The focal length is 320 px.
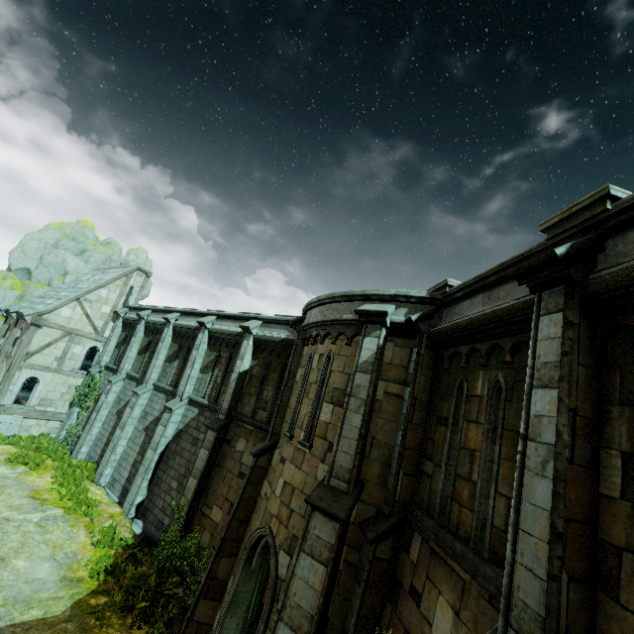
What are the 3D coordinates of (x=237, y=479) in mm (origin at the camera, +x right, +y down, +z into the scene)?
(-3107, 6349, 12352)

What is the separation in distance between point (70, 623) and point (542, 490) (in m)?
12.2

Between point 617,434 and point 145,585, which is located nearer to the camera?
point 617,434

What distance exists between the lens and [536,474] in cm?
347

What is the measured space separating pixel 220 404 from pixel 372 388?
9.07 m

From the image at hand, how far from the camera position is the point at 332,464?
7156mm

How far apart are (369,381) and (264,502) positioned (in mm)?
4800

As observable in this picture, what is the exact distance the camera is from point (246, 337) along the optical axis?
1473 centimetres

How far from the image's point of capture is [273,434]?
1014 cm

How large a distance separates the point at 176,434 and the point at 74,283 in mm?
19234

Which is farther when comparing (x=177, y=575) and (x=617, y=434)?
(x=177, y=575)

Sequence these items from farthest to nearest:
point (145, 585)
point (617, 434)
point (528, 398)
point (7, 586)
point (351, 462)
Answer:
point (145, 585) > point (7, 586) > point (351, 462) > point (528, 398) > point (617, 434)

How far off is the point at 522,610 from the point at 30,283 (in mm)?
43138

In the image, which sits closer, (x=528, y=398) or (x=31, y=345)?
(x=528, y=398)

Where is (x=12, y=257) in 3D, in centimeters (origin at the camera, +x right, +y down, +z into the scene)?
(-3228, -635, 3359)

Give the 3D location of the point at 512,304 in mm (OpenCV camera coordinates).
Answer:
(2953, -187, 4785)

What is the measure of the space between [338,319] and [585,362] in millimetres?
5750

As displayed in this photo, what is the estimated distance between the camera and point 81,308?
22.2m

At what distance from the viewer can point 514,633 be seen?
10.5 feet

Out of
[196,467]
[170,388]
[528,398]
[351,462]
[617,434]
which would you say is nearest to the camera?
[617,434]

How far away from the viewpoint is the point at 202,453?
13.2 m

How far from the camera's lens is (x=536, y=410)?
3.71 metres

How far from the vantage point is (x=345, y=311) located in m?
8.70
